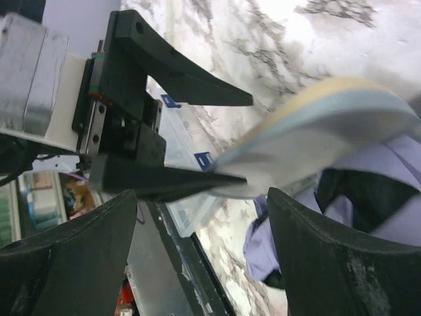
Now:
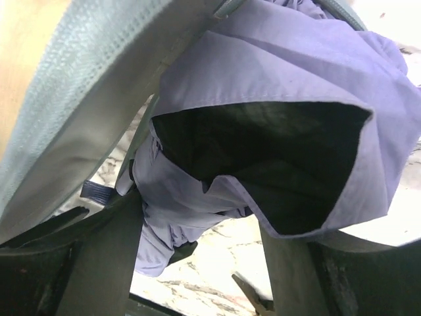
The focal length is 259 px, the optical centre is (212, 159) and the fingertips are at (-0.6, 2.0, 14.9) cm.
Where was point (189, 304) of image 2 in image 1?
[236, 289]
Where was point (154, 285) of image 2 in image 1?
[224, 255]
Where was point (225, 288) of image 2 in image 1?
[275, 299]
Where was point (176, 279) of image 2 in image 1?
[243, 263]
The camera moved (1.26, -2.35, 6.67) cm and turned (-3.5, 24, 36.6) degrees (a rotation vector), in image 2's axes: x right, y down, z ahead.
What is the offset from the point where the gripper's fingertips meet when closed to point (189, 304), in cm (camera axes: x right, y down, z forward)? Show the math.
Match in image 1: (236, 289)
Lens distortion: small
With the camera's turn undone = (236, 289) rotated by (3.5, -24, -36.6) degrees = (200, 264)
Shift in y = 264 − 304 = -40 px
Pixels from centre = 264 − 159 = 105 px
Depth = (focal length × move down − pixels from centre × move ahead) ÷ shift = (259 × (-2.35) − 105 × 6.67) ÷ (-40) = (-608.65 − 700.35) ÷ (-40) = -1309 ÷ (-40) = 32.7 cm
Right of the camera ≈ -2.9 cm
Down from the camera ≈ 18.5 cm
From the fingertips = (right, down, depth) − fingertips = (-2.9, 18.5, 32.7) − (-0.6, 2.0, 14.9) = (-2.3, 16.5, 17.8) cm
Between the fingers? no
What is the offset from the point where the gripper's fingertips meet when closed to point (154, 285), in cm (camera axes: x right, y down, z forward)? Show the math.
Match in image 1: (224, 255)
Lens distortion: small
With the camera's turn undone = (224, 255) rotated by (3.5, -24, -36.6) degrees = (172, 248)
Shift in y = 248 − 285 = -37 px
Pixels from centre = 248 − 159 = 89 px
Depth = (focal length × move down − pixels from centre × move ahead) ÷ shift = (259 × (-2.35) − 89 × 6.67) ÷ (-37) = (-608.65 − 593.63) ÷ (-37) = -1202.28 ÷ (-37) = 32.5 cm
Right of the camera = (x − centre x) × depth ÷ focal length = (154 − 212) × 32.5 ÷ 259 = -7.3 cm
Down from the camera = (y − centre y) × depth ÷ focal length = (285 − 159) × 32.5 ÷ 259 = 15.8 cm
From the fingertips = (right, down, depth) − fingertips = (-7.3, 15.8, 32.5) − (-0.6, 2.0, 14.9) = (-6.7, 13.8, 17.6) cm
Between the fingers? no
